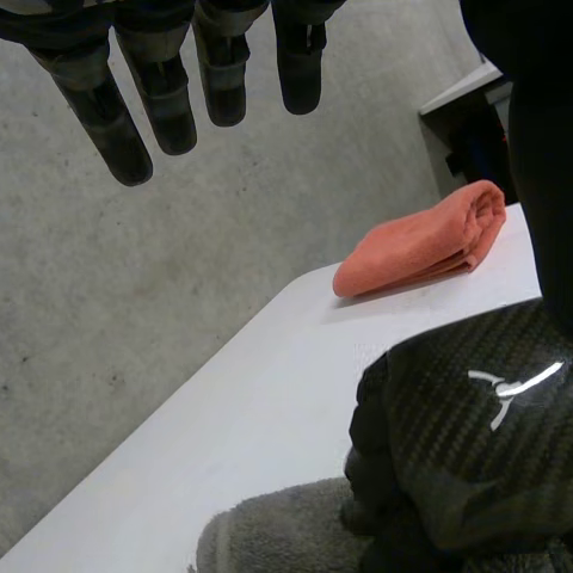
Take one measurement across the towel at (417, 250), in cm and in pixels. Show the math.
Actual span ≈ 25.8 cm
Edge pixels: (333, 289), (505, 211)
Span in the image = sqrt((505 - 333)^2 + (289 - 211)^2) = 189 px
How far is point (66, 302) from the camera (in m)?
0.635
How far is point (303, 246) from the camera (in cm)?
104.3
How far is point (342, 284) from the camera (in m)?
0.651
